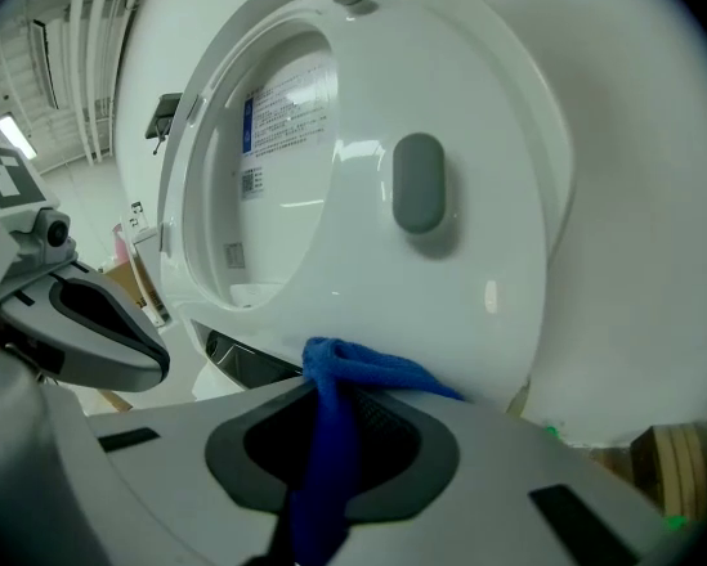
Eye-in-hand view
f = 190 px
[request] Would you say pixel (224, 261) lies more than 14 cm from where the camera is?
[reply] Yep.
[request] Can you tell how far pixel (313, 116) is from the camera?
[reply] 16.0 cm.
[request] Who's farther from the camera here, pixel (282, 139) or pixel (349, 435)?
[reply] Pixel (282, 139).
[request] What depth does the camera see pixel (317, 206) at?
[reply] 18.7 cm.
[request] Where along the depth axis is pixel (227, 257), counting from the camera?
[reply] 27.1 cm.
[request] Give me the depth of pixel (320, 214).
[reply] 18.4 cm.
